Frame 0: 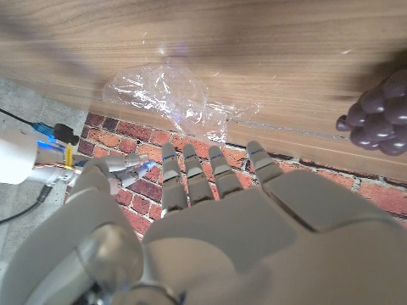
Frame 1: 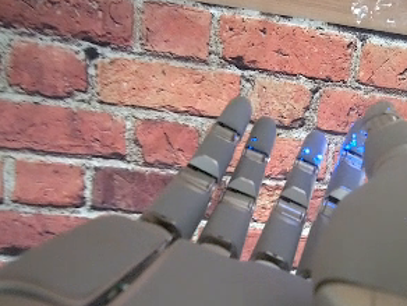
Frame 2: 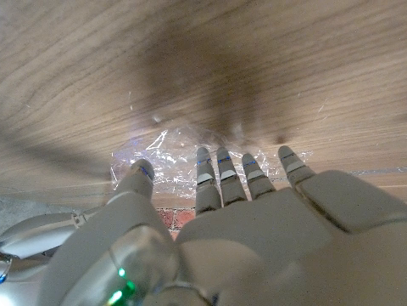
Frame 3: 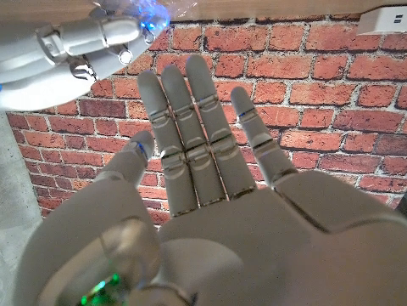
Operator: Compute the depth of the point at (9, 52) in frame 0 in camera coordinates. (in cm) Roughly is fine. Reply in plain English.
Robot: Approximately 35 centimetres.
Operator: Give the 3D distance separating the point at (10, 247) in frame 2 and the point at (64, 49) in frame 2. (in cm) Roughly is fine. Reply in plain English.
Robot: Just about 17 centimetres.
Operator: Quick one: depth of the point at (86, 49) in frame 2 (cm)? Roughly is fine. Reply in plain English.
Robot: The point at (86, 49) in frame 2 sits about 11 centimetres away.
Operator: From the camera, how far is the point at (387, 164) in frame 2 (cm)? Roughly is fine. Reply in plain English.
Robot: I'd say 24 centimetres.
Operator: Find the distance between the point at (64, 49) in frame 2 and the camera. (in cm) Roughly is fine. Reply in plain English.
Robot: Approximately 11 centimetres.
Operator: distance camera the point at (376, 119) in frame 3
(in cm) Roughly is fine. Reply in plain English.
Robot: The point at (376, 119) in frame 3 sits about 64 centimetres away.
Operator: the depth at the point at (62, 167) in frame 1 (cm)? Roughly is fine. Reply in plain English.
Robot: Depth: 49 centimetres.
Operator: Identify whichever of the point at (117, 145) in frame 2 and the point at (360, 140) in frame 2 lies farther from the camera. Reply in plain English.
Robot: I think the point at (117, 145) in frame 2.
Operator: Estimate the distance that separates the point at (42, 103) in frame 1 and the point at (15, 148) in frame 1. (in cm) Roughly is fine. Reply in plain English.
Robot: About 7 centimetres, straight-line.
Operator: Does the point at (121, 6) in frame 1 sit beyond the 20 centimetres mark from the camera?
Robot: Yes.
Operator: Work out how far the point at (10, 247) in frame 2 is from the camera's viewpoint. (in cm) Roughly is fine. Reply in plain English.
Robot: 17 centimetres.
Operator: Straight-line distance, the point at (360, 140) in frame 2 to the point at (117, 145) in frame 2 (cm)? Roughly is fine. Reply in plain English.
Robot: Estimated: 27 centimetres.
